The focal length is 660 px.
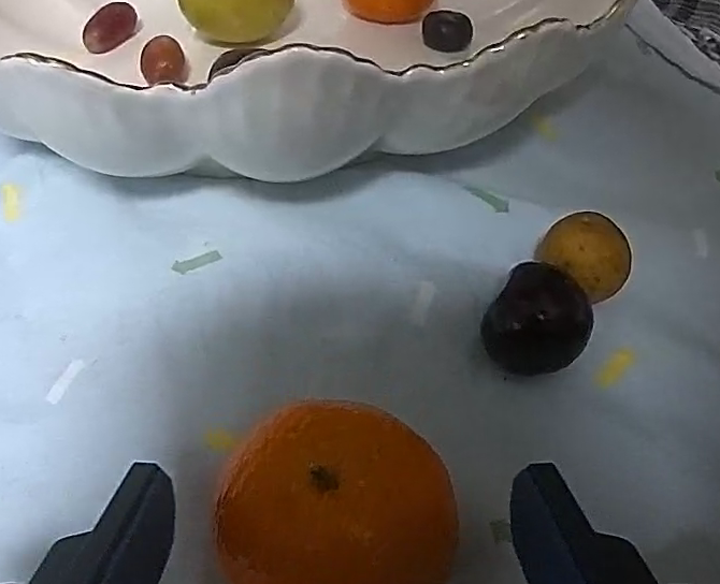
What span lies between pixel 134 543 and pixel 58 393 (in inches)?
2.94

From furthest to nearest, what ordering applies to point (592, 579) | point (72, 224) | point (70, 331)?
point (72, 224) → point (70, 331) → point (592, 579)

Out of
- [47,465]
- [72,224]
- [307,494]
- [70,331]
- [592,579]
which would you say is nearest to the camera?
[592,579]

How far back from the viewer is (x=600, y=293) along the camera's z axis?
168 millimetres

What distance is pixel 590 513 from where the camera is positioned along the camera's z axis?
133 millimetres

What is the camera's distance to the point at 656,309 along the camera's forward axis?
0.173 meters

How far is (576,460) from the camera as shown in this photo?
0.468ft

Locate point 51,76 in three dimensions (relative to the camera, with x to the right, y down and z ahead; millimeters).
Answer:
(-69, -48, 130)

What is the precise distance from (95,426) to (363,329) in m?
0.071

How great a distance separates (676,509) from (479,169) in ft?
0.404

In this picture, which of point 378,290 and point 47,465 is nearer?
point 47,465

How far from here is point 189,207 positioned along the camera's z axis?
0.647 ft

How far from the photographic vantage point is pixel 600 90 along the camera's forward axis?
249mm

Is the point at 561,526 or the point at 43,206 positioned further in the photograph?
the point at 43,206

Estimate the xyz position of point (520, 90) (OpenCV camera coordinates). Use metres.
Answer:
(0.044, -0.055, 0.171)

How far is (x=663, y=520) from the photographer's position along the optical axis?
132 millimetres

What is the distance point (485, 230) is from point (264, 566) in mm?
121

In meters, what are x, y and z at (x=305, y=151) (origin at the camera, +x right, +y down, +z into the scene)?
(-0.013, -0.035, 0.163)

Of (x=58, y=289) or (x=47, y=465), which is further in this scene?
(x=58, y=289)

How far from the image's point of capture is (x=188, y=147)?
0.160 meters

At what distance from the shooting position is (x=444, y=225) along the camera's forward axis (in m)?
0.193

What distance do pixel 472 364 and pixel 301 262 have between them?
0.182 ft

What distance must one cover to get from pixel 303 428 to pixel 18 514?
0.240ft
